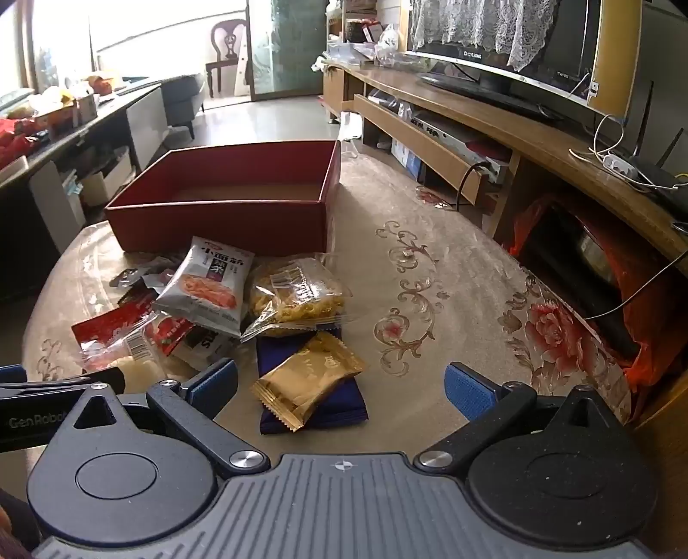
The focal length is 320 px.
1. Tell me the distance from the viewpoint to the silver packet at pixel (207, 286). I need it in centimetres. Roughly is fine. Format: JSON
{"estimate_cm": 24}
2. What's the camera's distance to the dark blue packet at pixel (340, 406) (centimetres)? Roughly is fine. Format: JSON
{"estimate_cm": 21}
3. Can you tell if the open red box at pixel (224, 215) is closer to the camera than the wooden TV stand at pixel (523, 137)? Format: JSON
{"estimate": true}
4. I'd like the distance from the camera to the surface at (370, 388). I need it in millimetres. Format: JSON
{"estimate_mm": 233}
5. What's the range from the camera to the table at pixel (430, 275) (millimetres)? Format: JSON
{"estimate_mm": 316}
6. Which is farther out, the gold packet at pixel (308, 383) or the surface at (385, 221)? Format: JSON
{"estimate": "surface at (385, 221)"}
